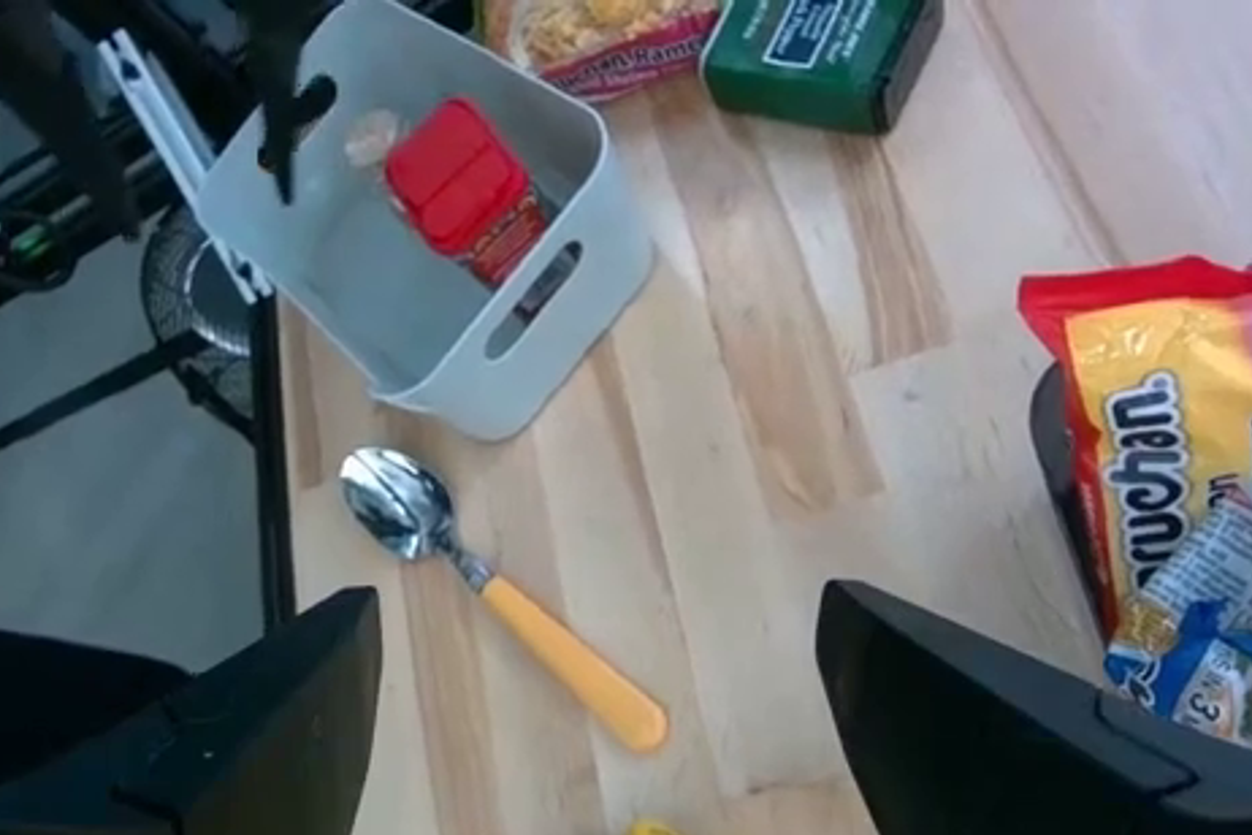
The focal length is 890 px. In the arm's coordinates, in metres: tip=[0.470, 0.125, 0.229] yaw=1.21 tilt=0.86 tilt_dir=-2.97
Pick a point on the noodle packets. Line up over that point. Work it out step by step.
Noodle packets: pixel (1191, 516)
Spot straight below the gripper: (913, 742)
Gap right in the picture ≈ 0.083 m
Gap up in the picture ≈ 0.047 m
Picture right, in the arm's axes = (cos(yaw), sin(yaw)) = (cos(1.21), sin(1.21)) = (0.353, 0.936)
Picture up, in the arm's axes = (-sin(yaw), cos(yaw)) = (-0.936, 0.353)
Move = gap right × picture right + gap up × picture up = 0.083 × (0.353, 0.936) + 0.047 × (-0.936, 0.353) = (-0.015, 0.094) m
Target = tip + move = (0.470, 0.125) + (-0.015, 0.094) = (0.455, 0.219) m
Length of the move = √((-0.015)² + 0.094²) = 0.095 m
Lined up to begin with (within 0.02 m)? 0.095 ≥ 0.02, so no
